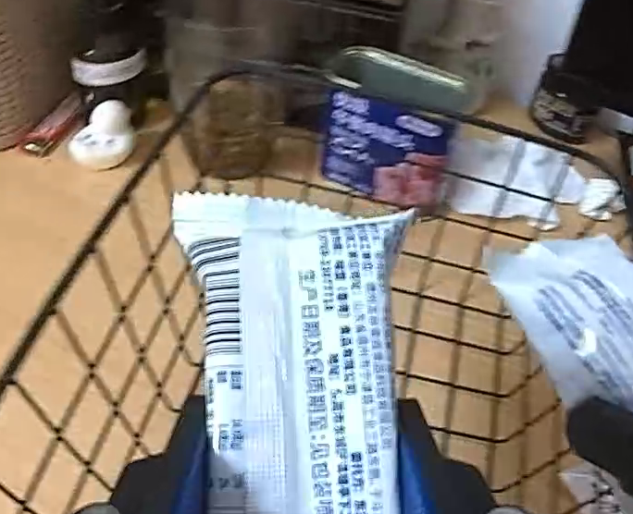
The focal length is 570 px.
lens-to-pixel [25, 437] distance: 9.0 in
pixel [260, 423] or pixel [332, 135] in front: pixel [260, 423]
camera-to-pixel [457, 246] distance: 13.5 in
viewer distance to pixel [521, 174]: 14.2 in
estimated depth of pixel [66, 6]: 13.2 in
